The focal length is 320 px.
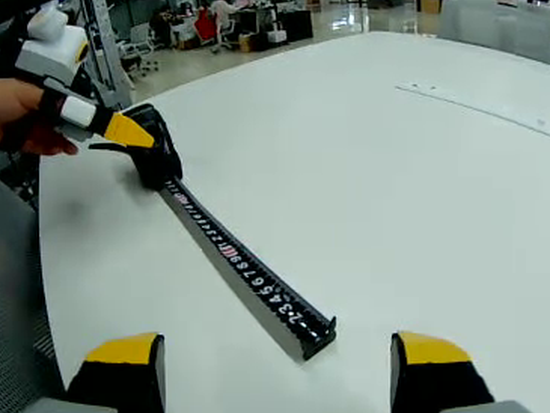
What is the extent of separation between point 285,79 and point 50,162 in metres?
0.491

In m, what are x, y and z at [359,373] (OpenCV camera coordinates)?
(0.047, 0.095, 0.158)

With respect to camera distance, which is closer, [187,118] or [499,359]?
[499,359]

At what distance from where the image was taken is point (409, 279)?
0.202 m

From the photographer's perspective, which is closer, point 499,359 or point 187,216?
point 499,359

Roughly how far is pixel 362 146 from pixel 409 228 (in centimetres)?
13.8

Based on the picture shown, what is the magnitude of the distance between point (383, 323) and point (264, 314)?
76 millimetres

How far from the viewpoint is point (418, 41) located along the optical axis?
82.7cm

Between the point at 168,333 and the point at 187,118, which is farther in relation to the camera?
the point at 187,118

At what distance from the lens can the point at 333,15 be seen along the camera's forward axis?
15.796ft

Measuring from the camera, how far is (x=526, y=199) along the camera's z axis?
0.235 metres

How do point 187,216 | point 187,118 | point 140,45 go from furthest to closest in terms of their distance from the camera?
point 140,45, point 187,118, point 187,216

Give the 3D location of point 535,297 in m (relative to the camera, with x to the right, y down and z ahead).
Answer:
(0.181, 0.068, 0.161)

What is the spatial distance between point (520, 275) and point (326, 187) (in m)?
0.191

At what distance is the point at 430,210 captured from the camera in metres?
0.250

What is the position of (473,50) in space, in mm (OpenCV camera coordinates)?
(584, -448, 717)

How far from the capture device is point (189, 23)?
478.9cm

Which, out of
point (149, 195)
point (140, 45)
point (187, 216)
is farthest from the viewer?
point (140, 45)

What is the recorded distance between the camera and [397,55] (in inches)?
27.04

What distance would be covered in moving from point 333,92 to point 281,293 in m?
0.401

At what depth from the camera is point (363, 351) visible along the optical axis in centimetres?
16.8

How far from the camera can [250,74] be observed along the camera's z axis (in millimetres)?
673

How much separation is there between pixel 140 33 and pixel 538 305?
5375 millimetres
